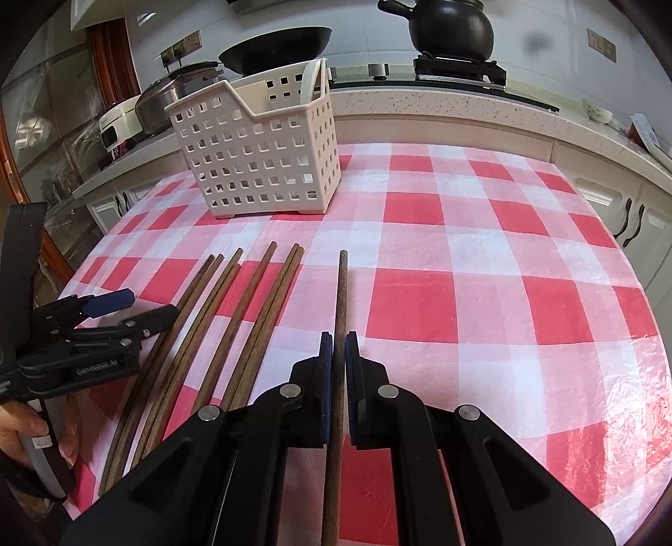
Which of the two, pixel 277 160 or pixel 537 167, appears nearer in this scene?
pixel 277 160

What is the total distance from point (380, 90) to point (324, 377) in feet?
1.227

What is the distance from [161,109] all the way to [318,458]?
96.5cm

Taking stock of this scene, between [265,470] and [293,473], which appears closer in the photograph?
[265,470]

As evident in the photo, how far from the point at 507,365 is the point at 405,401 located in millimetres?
94

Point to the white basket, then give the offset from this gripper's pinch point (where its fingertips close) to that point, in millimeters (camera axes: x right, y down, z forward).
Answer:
(261, 160), offset (-70, -142, 81)

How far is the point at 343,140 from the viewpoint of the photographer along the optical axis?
0.385 m

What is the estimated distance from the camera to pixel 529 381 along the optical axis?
110 millimetres

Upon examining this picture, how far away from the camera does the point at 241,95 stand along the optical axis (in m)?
0.183

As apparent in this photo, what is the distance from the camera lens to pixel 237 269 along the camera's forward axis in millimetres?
206

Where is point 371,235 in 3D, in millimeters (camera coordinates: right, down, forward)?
(28, -35, 214)

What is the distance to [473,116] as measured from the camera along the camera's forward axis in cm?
28.6

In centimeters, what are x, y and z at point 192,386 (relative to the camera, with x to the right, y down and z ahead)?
(-9.4, 7.0, 13.8)

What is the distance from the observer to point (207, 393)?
5.22 inches

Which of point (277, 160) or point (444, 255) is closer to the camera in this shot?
point (444, 255)

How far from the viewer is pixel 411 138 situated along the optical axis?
0.355 m

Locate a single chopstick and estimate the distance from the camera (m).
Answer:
(341, 290), 0.166 m

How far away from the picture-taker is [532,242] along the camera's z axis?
0.182 meters

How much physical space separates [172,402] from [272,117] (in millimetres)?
224
